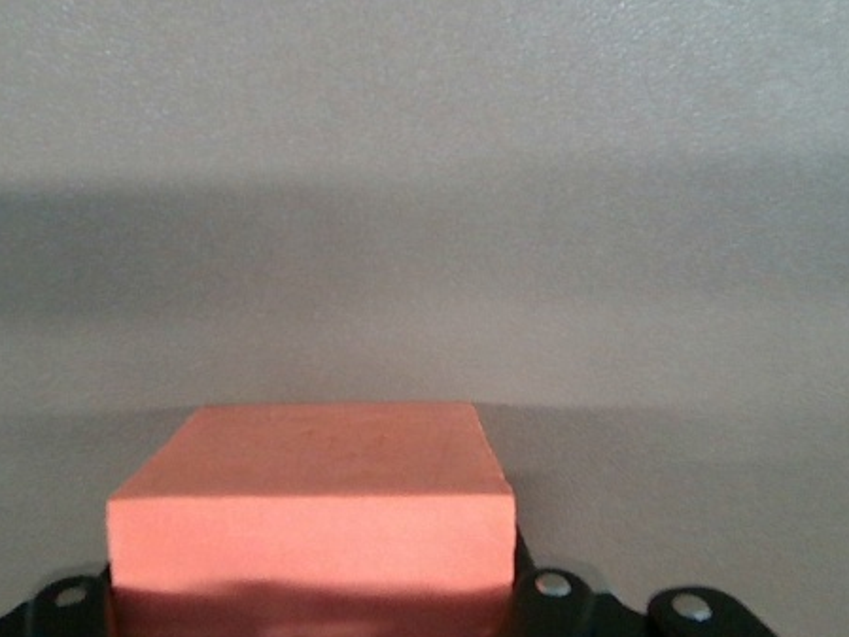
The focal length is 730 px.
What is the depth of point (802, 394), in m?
0.160
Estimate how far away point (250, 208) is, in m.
0.160
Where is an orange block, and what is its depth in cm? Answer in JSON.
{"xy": [303, 547], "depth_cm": 10.7}
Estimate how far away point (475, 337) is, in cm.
16.2
